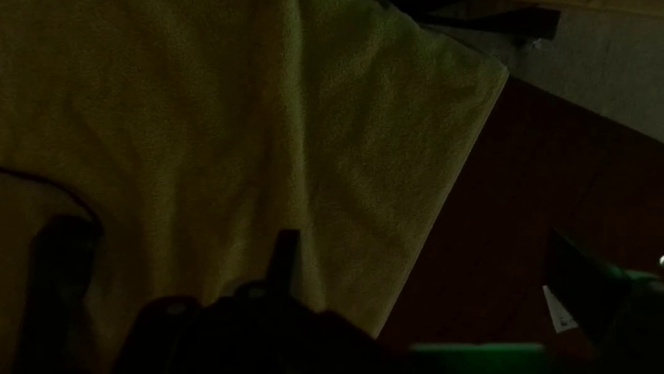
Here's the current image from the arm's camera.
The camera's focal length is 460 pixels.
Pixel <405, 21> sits 518 mm from the camera.
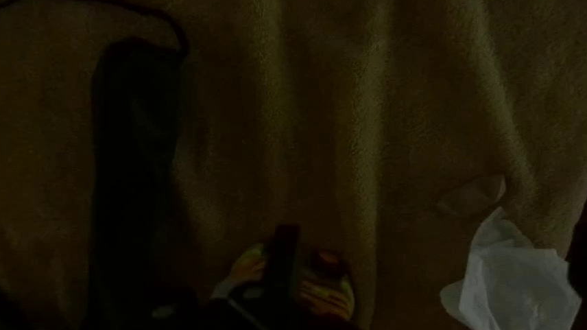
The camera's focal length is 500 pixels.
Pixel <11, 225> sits 512 mm from the camera.
